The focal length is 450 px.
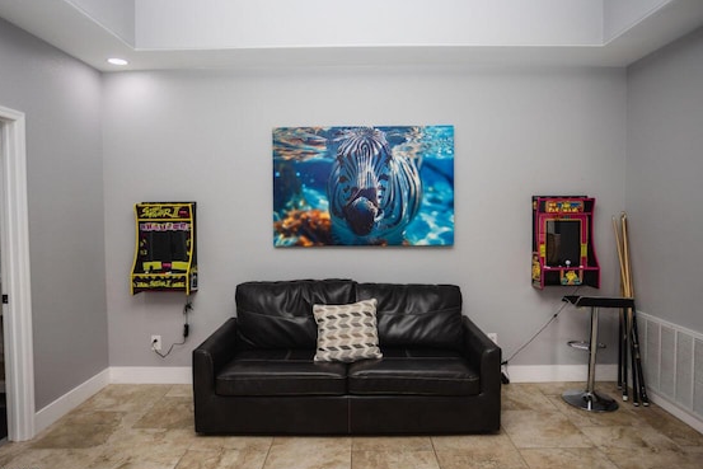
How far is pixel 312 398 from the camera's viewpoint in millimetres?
2919

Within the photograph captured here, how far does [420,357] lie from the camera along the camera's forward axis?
3.18m

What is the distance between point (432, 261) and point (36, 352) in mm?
2967

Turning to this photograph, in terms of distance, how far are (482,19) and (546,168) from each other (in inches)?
52.8

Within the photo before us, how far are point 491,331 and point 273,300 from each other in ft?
6.11

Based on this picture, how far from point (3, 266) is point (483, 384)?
124 inches

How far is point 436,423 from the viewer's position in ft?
9.51

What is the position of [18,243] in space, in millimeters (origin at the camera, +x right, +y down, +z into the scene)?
(-2132, 56, 2914)

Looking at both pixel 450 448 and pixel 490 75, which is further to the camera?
pixel 490 75

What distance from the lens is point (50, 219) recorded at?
321 centimetres

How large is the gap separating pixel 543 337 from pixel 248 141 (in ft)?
9.91

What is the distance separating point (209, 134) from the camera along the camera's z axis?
381 centimetres

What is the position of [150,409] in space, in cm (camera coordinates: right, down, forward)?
(-149, 130, 339)

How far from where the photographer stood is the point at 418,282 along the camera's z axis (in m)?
3.84

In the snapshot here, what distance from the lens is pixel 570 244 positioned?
3.67 meters

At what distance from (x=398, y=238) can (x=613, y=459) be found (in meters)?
2.06

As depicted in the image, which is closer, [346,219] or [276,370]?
[276,370]

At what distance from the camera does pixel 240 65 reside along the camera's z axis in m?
3.69

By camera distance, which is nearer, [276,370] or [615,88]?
[276,370]

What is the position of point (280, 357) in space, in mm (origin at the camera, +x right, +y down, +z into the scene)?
(-507, 879, 3235)

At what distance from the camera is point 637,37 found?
3103 mm
